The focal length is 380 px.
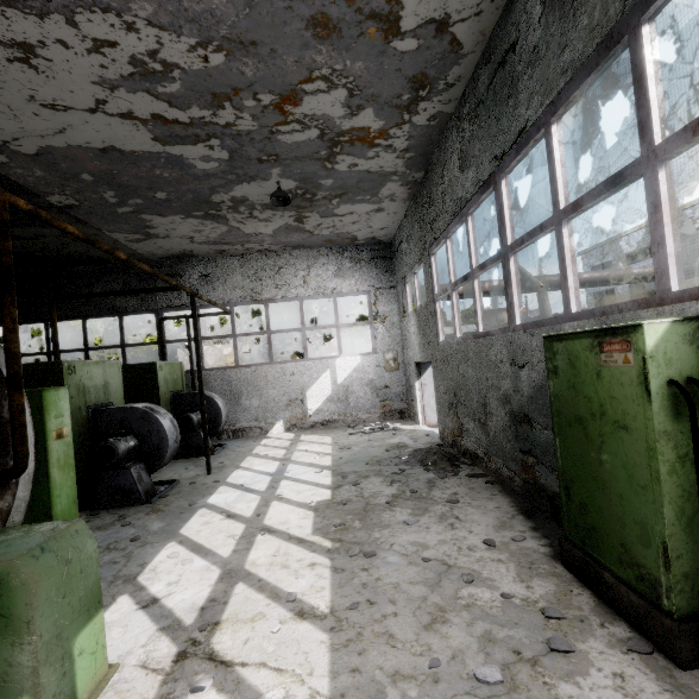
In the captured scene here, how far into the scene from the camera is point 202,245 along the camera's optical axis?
13.3 meters

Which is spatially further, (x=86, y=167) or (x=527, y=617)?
(x=86, y=167)

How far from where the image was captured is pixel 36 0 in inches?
178

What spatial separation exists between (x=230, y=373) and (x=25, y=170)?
8.20 m

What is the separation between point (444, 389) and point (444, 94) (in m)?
6.22

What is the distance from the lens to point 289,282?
1465cm

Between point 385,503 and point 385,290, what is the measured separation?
9.83 metres

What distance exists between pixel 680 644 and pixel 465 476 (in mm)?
4644

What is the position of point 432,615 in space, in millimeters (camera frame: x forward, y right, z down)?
(3464, 765, 2460)

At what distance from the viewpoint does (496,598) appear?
141 inches

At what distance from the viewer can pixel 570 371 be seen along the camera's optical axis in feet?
11.9

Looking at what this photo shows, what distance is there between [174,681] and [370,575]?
2.02 meters

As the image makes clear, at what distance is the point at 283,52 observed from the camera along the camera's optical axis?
5.55 m

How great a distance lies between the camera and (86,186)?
28.5 feet

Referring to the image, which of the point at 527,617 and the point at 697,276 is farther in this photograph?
the point at 697,276

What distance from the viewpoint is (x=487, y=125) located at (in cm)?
586

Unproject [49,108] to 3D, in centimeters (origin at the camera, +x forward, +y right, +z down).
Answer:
(625, -479, -384)

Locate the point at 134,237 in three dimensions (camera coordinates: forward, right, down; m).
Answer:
(11.97, -6.63, -3.47)

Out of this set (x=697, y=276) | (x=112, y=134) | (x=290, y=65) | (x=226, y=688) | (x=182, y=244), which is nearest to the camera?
(x=226, y=688)

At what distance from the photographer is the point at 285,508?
21.5 feet

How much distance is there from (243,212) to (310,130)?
4151 millimetres

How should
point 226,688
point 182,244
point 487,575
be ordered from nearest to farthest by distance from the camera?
point 226,688
point 487,575
point 182,244

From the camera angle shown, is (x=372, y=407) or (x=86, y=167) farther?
(x=372, y=407)
